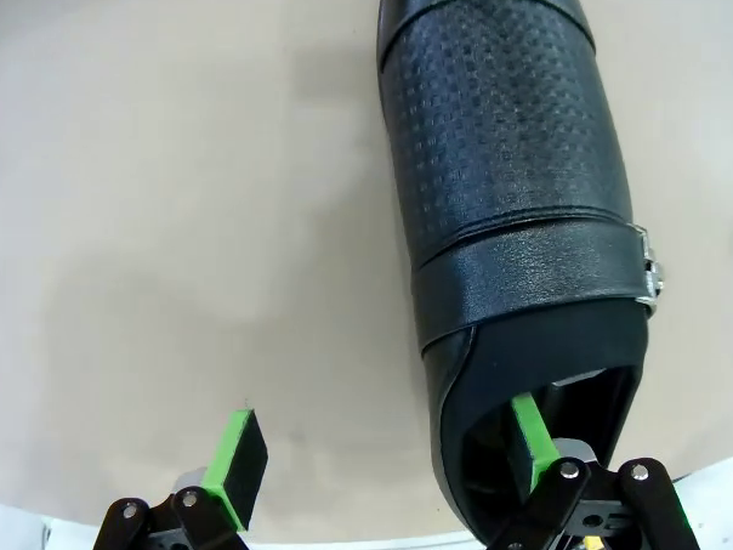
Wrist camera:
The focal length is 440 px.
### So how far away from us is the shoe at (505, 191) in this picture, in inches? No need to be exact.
4

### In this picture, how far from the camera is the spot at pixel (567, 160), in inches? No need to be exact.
4

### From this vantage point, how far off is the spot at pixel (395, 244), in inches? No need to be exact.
7

